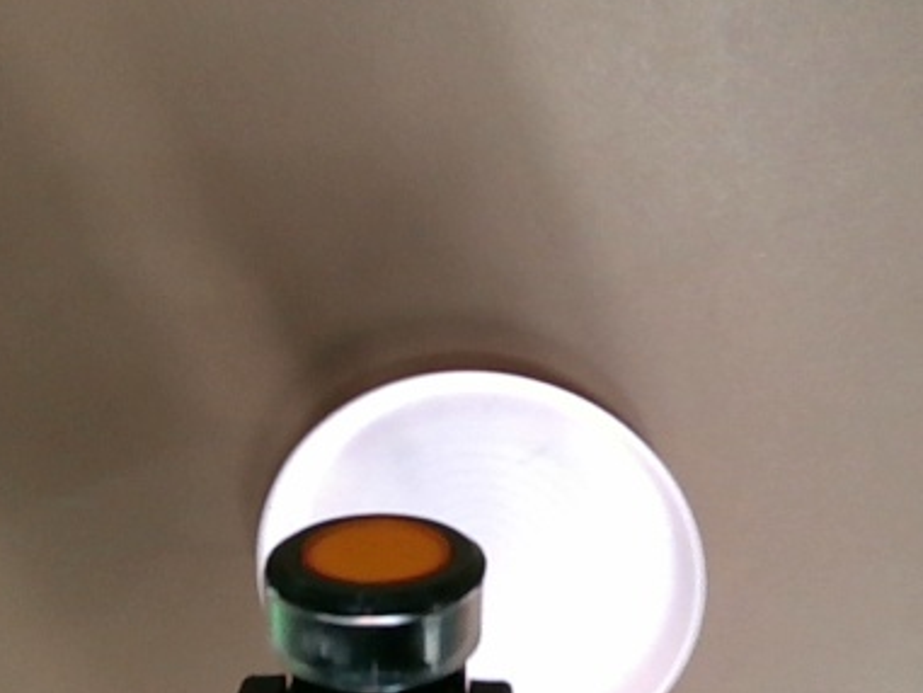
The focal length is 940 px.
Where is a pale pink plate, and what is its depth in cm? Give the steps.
Location: (594, 539)
Endpoints: (331, 419), (683, 667)
Size in the image = √((683 − 331)² + (667 − 419)²) = 431 px
Physical size ≈ 17.9 cm
Distance from the camera = focal length × physical size / size in the image = 940 × 17.9 / 431 = 39.0 cm
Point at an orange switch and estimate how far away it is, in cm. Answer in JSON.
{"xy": [376, 599], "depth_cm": 13.9}
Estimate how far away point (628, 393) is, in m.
0.378
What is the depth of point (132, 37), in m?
0.360
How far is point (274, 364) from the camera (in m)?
0.392
